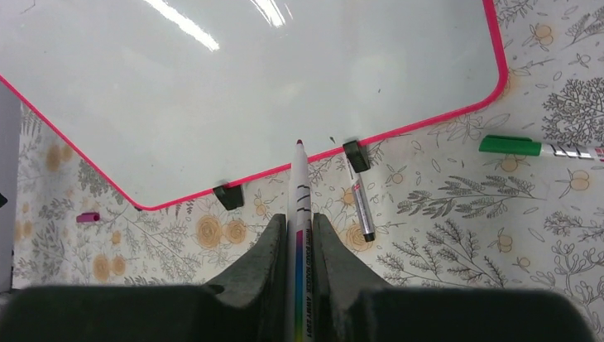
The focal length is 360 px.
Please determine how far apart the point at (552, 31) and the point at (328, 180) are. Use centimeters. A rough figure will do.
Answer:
about 22 cm
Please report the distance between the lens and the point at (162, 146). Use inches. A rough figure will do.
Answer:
about 14 in
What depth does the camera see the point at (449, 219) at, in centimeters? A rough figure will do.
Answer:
about 30 cm
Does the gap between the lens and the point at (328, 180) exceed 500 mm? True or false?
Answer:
false
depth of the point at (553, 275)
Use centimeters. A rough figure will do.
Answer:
about 26 cm
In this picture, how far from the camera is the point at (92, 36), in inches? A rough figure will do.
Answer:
about 12 in
